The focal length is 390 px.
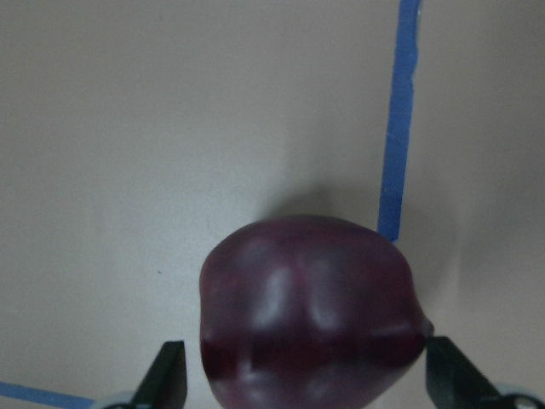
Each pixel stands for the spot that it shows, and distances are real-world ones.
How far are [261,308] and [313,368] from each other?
0.026m

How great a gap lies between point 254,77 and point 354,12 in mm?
51

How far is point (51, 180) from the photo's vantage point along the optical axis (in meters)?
0.208

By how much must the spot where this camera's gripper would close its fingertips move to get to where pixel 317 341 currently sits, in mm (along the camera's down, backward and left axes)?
(-13, 28, -2)

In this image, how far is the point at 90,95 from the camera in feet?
0.643

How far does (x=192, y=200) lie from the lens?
195 millimetres

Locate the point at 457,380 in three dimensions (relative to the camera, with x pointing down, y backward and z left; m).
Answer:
(0.055, -0.120, -0.055)

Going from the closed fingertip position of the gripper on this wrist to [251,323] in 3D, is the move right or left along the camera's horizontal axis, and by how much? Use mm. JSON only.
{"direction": "left", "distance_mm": 20}

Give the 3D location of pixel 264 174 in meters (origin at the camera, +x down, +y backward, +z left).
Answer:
(-0.013, -0.186, 0.006)

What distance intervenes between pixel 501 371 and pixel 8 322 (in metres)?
0.267

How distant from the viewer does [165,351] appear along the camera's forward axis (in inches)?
5.29

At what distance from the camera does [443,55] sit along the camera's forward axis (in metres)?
0.164

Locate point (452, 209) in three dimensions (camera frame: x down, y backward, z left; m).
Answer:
(0.003, -0.173, -0.077)

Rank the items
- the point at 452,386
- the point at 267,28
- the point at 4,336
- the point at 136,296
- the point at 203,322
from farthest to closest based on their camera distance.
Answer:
the point at 4,336 > the point at 136,296 > the point at 267,28 > the point at 203,322 > the point at 452,386

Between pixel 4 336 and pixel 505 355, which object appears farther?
pixel 4 336

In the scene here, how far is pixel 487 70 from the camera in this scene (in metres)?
0.161

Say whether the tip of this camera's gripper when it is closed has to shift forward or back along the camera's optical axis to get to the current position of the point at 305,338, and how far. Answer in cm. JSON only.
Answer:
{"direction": "back", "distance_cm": 2.7}

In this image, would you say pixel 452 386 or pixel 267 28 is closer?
pixel 452 386

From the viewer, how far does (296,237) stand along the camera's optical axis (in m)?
0.146

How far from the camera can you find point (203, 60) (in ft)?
0.599

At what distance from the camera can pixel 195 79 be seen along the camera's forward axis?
18.5 cm

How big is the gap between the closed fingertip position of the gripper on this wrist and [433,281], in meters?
0.068

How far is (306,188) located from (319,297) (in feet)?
0.205

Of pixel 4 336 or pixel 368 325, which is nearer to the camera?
pixel 368 325

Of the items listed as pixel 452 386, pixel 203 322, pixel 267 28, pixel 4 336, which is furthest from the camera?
pixel 4 336

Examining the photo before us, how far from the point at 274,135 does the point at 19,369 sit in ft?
0.687

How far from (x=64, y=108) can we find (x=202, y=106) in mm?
74
